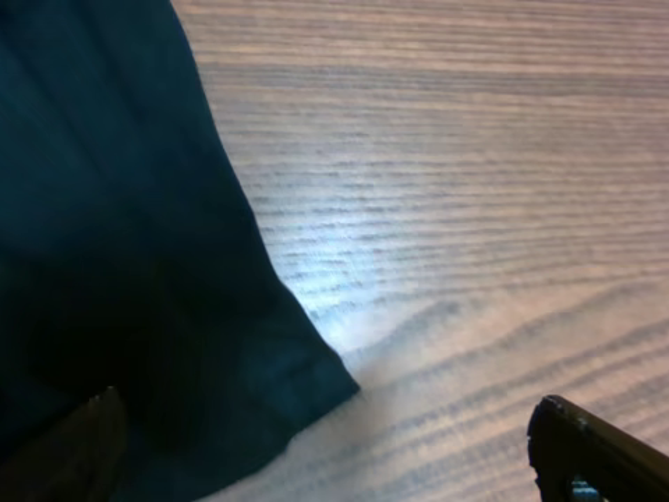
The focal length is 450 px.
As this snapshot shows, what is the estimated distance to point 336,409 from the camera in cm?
15.5

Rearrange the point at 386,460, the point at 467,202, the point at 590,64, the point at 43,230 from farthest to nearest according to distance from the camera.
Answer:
the point at 590,64
the point at 467,202
the point at 386,460
the point at 43,230

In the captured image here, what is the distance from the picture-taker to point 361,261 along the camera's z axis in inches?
6.48

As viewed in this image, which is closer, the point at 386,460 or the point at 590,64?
the point at 386,460

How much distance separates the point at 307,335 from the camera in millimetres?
154

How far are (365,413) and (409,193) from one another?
8.2 centimetres

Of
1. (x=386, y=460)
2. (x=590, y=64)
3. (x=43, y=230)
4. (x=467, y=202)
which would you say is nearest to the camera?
(x=43, y=230)

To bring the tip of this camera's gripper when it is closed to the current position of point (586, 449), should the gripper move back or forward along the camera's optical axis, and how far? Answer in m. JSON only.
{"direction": "back", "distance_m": 0.020}

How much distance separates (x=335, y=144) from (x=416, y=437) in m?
0.110

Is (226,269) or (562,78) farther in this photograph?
(562,78)

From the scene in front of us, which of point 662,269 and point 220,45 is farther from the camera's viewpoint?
point 662,269

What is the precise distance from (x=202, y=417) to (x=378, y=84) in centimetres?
13.5

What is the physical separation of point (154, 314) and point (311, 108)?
3.60 inches

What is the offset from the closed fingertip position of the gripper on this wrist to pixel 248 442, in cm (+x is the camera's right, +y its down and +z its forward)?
(-2.6, 2.8, 4.9)

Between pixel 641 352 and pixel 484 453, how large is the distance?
83 millimetres

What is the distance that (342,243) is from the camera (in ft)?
0.537

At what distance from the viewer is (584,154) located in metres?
0.195

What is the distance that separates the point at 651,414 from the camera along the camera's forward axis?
0.185 m

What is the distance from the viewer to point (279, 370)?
14.7 centimetres

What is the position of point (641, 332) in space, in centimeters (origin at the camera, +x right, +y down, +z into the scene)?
(12.9, 3.4, 19.0)

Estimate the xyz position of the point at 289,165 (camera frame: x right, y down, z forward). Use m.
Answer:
(-0.016, -0.031, 0.163)

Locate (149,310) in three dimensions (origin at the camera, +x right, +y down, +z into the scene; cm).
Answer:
(-5.9, 1.9, 14.3)

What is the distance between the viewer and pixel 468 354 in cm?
17.0

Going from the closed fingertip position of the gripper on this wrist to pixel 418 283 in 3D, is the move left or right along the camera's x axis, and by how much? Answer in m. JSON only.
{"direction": "right", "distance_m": 0.033}

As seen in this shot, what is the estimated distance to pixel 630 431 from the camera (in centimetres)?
18.2

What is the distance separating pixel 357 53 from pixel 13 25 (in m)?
0.114

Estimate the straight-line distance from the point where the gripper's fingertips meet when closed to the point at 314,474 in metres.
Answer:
0.069
